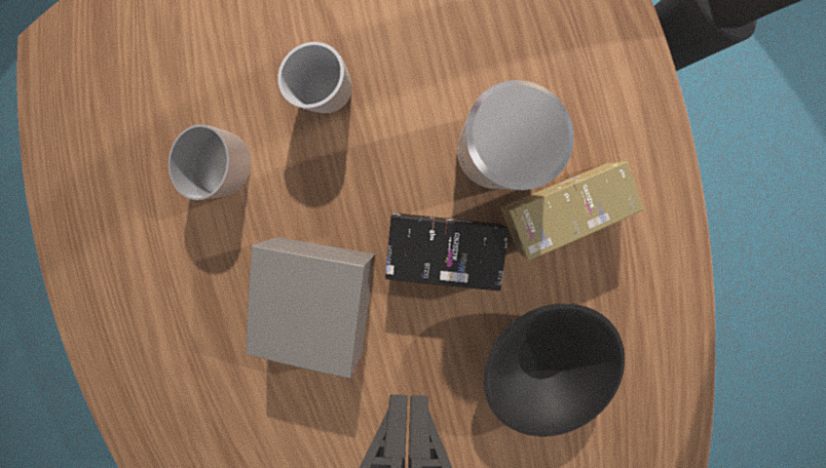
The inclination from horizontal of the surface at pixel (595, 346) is 49°.
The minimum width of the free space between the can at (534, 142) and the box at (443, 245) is 3.0 centimeters.
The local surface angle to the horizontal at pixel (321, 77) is 0°.
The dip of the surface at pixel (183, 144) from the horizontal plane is 89°.
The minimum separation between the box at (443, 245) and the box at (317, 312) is 1.4 centimeters.
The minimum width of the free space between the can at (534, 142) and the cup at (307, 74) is 9.9 centimeters.
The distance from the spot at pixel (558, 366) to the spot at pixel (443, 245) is 16.9 centimeters.
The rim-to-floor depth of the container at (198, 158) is 4.3 centimeters.
